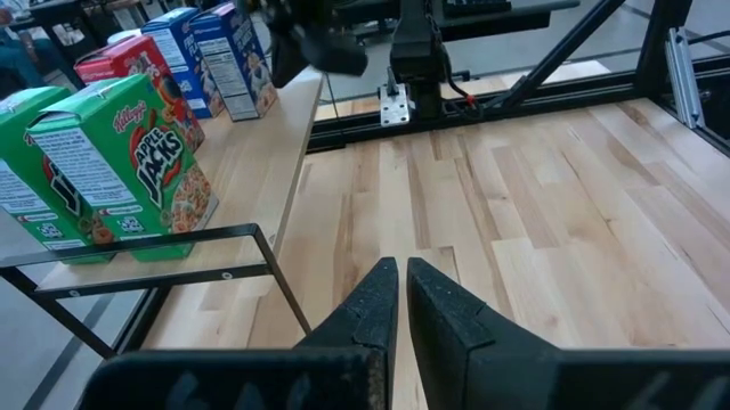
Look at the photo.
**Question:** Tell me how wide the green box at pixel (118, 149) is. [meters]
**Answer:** approximately 0.082m

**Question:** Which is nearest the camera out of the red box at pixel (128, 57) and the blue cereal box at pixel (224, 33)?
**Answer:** the red box

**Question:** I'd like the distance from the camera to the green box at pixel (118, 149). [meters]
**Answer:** approximately 0.231m

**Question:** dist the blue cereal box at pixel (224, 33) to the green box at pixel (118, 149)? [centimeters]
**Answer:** approximately 25.5cm

